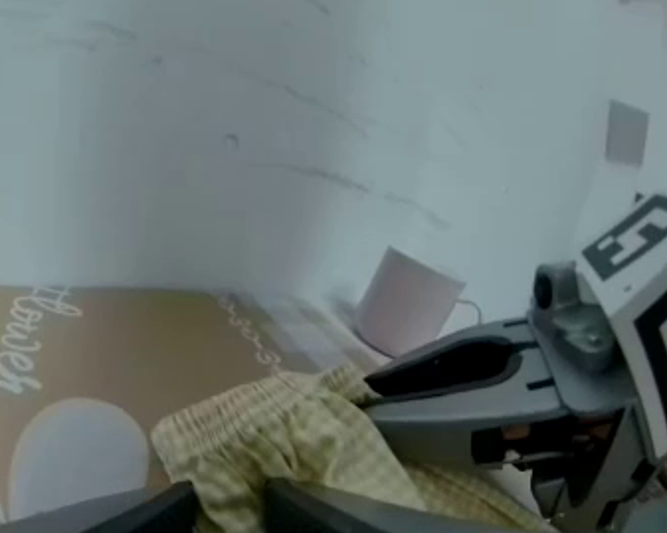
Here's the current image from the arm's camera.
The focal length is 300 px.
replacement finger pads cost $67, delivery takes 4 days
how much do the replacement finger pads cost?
the replacement finger pads cost $67.
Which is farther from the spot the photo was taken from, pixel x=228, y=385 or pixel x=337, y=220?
Pixel x=337, y=220.
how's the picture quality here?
a bit dim and blurry, with a cool tint
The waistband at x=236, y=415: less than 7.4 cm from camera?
No.
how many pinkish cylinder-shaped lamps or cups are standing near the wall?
just one
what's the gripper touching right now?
yellow checkered fabric with a gathered edge
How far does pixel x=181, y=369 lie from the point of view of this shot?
15.3 cm.
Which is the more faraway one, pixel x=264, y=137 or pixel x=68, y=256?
Pixel x=264, y=137.
